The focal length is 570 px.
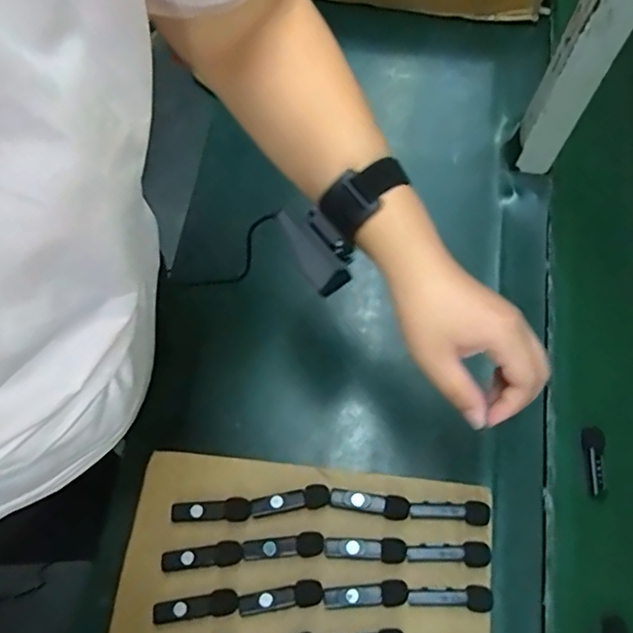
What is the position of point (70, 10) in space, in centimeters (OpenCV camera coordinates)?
(-10.0, -12.5, 24.1)

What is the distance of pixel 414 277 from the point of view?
376mm

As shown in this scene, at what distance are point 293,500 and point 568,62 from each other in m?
0.456

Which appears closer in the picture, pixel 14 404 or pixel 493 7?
pixel 14 404

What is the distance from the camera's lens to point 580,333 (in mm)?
602

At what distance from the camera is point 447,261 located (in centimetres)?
38.1

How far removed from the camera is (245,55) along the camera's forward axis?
15.00 inches

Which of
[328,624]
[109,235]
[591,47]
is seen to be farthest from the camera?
[591,47]

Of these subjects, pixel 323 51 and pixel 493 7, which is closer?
pixel 323 51

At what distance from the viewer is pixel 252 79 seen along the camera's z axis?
1.267ft

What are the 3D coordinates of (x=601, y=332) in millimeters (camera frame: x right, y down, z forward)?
(303, 17, 601)

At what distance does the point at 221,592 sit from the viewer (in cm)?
45.0

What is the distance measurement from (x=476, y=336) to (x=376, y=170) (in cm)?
13.3

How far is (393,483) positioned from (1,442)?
293mm

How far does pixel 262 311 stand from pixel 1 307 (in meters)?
0.386

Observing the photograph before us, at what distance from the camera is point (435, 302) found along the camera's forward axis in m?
0.369

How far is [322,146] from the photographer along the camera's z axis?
0.391 m

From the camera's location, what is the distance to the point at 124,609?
451mm

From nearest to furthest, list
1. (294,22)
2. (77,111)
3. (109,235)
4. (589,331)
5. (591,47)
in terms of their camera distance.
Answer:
(77,111), (109,235), (294,22), (591,47), (589,331)

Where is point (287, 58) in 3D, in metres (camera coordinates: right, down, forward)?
(-0.019, -0.168, 0.381)

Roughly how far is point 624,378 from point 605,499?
12.7cm

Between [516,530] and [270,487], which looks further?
[516,530]

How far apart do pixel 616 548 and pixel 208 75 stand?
0.524 metres
